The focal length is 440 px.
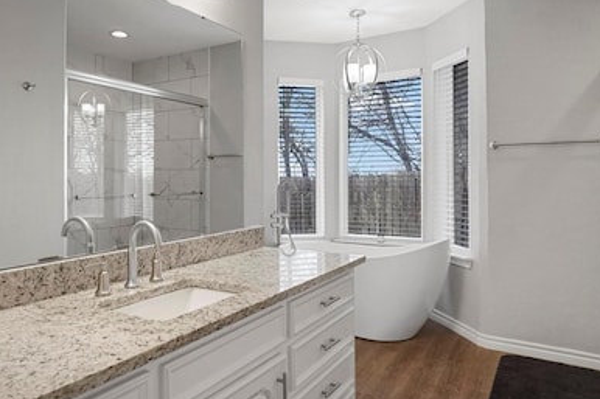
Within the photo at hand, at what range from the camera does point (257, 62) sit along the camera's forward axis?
7.84 feet

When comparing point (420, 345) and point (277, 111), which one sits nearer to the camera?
point (420, 345)

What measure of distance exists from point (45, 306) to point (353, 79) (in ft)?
7.99

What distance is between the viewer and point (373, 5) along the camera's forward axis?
3.48 meters

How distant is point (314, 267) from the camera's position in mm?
1865

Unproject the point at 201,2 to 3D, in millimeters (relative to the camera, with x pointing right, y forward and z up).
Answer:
(-460, 1963, 914)

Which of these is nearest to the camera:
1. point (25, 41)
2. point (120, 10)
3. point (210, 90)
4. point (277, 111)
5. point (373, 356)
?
point (25, 41)

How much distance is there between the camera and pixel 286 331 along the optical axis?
154 centimetres

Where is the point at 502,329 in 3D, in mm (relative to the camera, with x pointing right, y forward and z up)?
(1411, 3328, -912)

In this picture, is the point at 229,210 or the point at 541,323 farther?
the point at 541,323

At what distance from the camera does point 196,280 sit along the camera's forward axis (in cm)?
163

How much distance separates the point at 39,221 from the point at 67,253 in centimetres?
15

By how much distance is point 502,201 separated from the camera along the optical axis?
10.7 feet

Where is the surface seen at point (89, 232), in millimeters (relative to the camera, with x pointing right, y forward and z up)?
(-745, 1501, -114)

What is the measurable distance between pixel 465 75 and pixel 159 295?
121 inches

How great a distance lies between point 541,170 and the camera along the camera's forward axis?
3.16 m

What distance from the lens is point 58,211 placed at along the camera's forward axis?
137 centimetres

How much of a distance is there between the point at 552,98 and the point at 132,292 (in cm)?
296

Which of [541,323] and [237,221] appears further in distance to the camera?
[541,323]

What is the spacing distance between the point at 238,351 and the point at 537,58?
2910mm

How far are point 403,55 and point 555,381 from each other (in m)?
2.78

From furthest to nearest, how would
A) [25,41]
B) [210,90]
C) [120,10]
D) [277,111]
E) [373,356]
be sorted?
[277,111] → [373,356] → [210,90] → [120,10] → [25,41]

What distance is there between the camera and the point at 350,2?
3393mm
